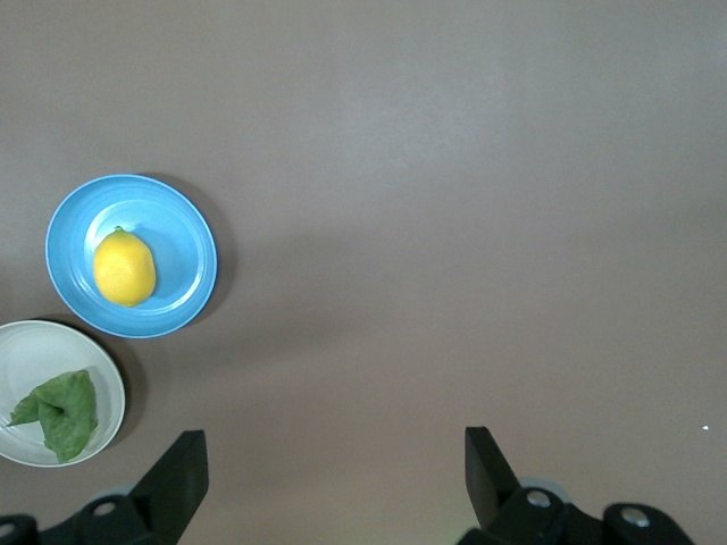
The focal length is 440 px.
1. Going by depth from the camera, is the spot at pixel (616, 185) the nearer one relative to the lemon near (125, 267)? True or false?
False
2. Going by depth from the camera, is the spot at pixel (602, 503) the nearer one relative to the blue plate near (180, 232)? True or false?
False
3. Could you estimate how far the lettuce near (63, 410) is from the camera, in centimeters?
Approximately 55 centimeters
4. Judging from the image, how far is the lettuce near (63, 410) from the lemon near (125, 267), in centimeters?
Approximately 23 centimeters
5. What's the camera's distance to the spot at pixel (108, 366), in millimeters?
Approximately 556 millimeters
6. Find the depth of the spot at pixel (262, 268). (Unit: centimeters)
Approximately 56 centimeters
